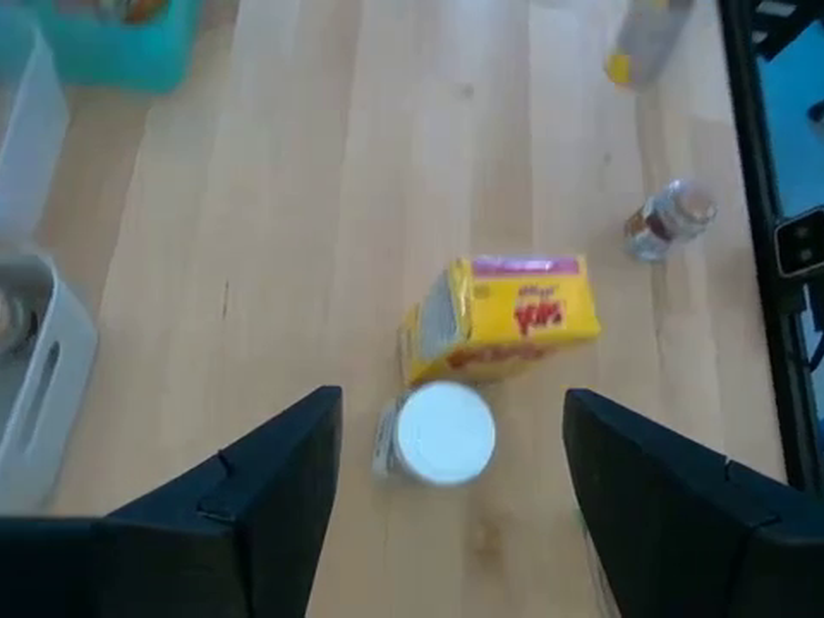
**Question:** Which side, right or left, should the arm veer to avoid clipping the seasoning jar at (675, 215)?
A. left B. right
**Answer:** A.

**Question:** Moving sideways at a steady speed, the seasoning jar would exit the picture slowest by heading which way, right or left?
A. left B. right
**Answer:** A.

